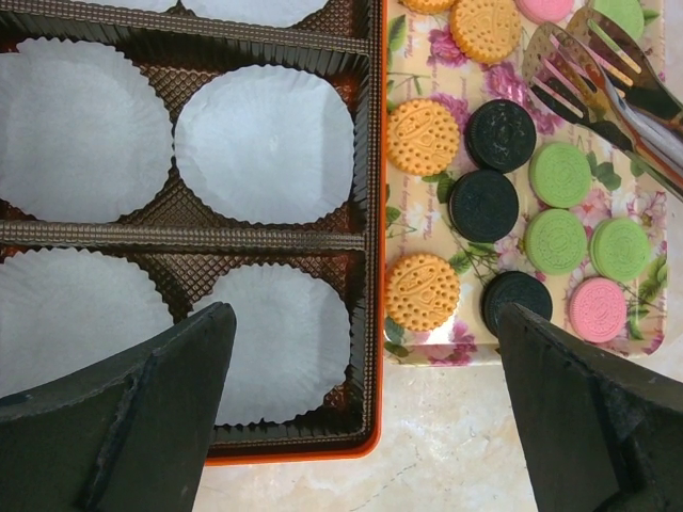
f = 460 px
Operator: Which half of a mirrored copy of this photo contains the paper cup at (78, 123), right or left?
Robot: Right
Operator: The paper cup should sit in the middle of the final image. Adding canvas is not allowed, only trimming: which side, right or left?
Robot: Right
